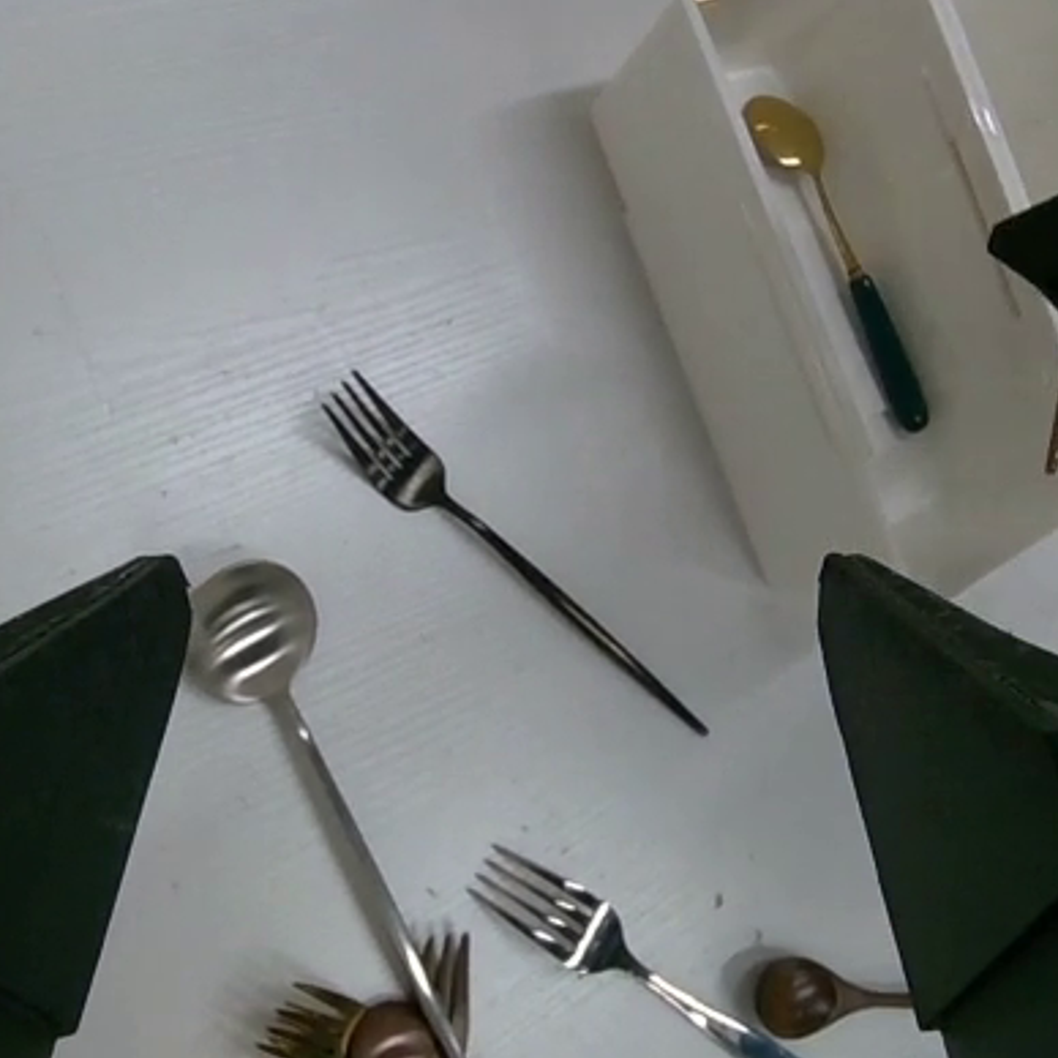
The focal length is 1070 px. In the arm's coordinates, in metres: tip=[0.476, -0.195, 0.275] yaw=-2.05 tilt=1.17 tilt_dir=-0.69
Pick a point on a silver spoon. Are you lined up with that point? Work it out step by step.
Silver spoon: pixel (252, 639)
Where the gripper would land, going straight down: (202, 659)
Gap right in the picture ≈ 0.016 m
Gap up in the picture ≈ 0.007 m
Picture right, in the arm's axes = (cos(yaw), sin(yaw)) = (cos(-2.05), sin(-2.05)) = (-0.461, -0.887)
Picture up, in the arm's axes = (-sin(yaw), cos(yaw)) = (0.887, -0.461)
Move = gap right × picture right + gap up × picture up = 0.016 × (-0.461, -0.887) + 0.007 × (0.887, -0.461) = (-0.001, -0.017) m
Goal = tip + move = (0.476, -0.195) + (-0.001, -0.017) = (0.475, -0.212) m
Distance to move = √((-0.001)² + (-0.017)²) = 0.017 m
Lined up (within 0.02 m)? 0.017 < 0.02, so yes
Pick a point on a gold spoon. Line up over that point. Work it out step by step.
Gold spoon: pixel (786, 134)
Where the gripper would land, going straight down: (202, 659)
Gap right in the picture ≈ 0.259 m
Gap up in the picture ≈ 0.256 m
Picture right, in the arm's axes = (cos(yaw), sin(yaw)) = (cos(-2.05), sin(-2.05)) = (-0.461, -0.887)
Picture up, in the arm's axes = (-sin(yaw), cos(yaw)) = (0.887, -0.461)
Move = gap right × picture right + gap up × picture up = 0.259 × (-0.461, -0.887) + 0.256 × (0.887, -0.461) = (0.108, -0.348) m
Goal = tip + move = (0.476, -0.195) + (0.108, -0.348) = (0.584, -0.543) m
Distance to move = √(0.108² + (-0.348)²) = 0.364 m
Lined up to begin with (within 0.02 m)? 0.364 ≥ 0.02, so no
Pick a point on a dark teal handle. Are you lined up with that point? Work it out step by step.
Dark teal handle: pixel (890, 358)
Where the gripper would land, going straight down: (202, 659)
Gap right in the picture ≈ 0.318 m
Gap up in the picture ≈ 0.151 m
Picture right, in the arm's axes = (cos(yaw), sin(yaw)) = (cos(-2.05), sin(-2.05)) = (-0.461, -0.887)
Picture up, in the arm's axes = (-sin(yaw), cos(yaw)) = (0.887, -0.461)
Move = gap right × picture right + gap up × picture up = 0.318 × (-0.461, -0.887) + 0.151 × (0.887, -0.461) = (-0.013, -0.352) m
Goal = tip + move = (0.476, -0.195) + (-0.013, -0.352) = (0.463, -0.547) m
Distance to move = √((-0.013)² + (-0.352)²) = 0.352 m
Lined up (within 0.02 m)? 0.352 ≥ 0.02, so no
